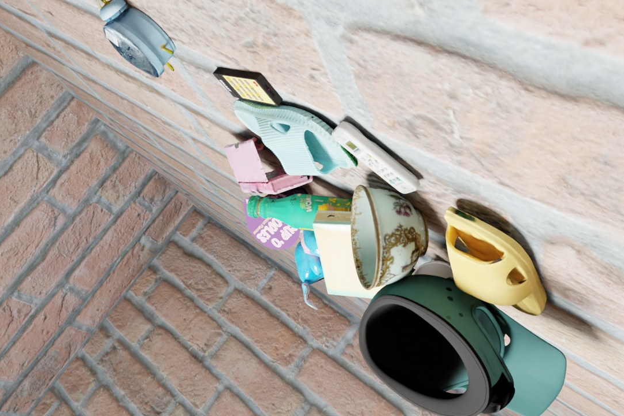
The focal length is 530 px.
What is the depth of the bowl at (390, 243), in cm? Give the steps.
Edge pixels: (372, 187), (372, 289)
True size across the line of sight ~ 15.5 cm
Apparent size = 289 - 187 = 102 px
Distance = focal length * true size / apparent size = 530 * 15.5 / 102 = 80.5 cm
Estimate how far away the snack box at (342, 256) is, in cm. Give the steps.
Edge pixels: (320, 211), (359, 298)
True size across the line of sight ~ 17.3 cm
Apparent size = sqrt((359 - 320)**2 + (298 - 211)**2) = 95 px
Distance = focal length * true size / apparent size = 530 * 17.3 / 95 = 96.5 cm
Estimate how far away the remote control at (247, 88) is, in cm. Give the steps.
Edge pixels: (213, 72), (282, 100)
True size across the line of sight ~ 11.4 cm
Apparent size = sqrt((282 - 213)**2 + (100 - 72)**2) = 74 px
Distance = focal length * true size / apparent size = 530 * 11.4 / 74 = 81.6 cm
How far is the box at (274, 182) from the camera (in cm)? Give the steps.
Edge pixels: (234, 176), (312, 176)
True size across the line of sight ~ 15.8 cm
Apparent size = 312 - 234 = 78 px
Distance = focal length * true size / apparent size = 530 * 15.8 / 78 = 107.4 cm
